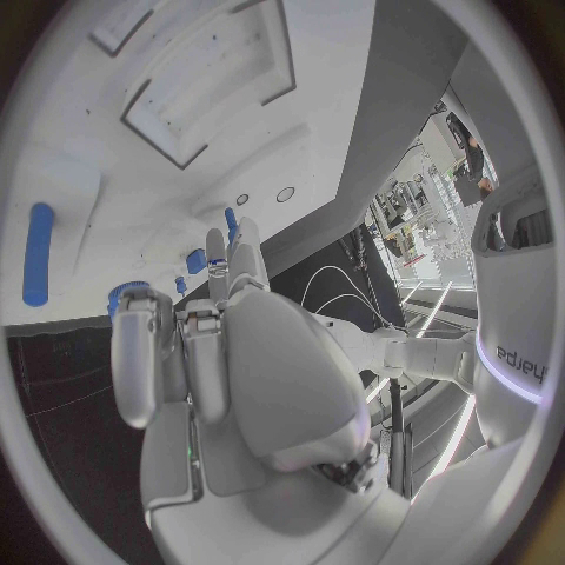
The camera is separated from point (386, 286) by 120.7 centimeters.
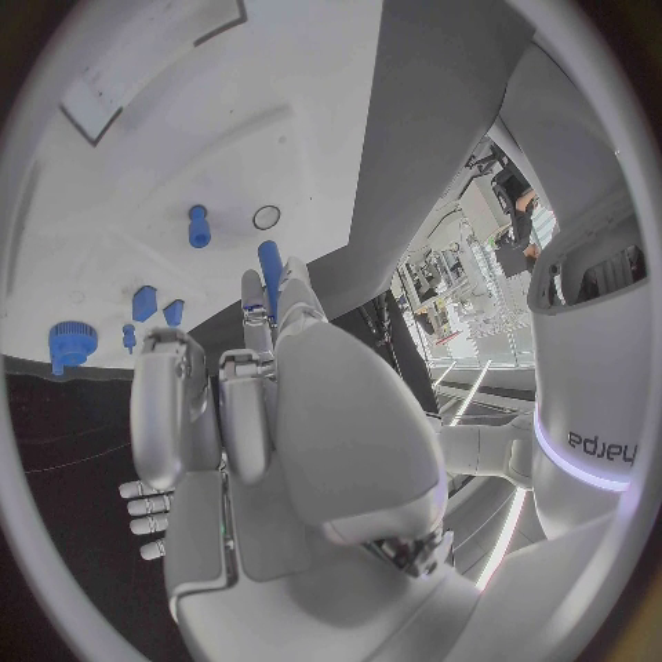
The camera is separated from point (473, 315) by 265.0 centimeters.
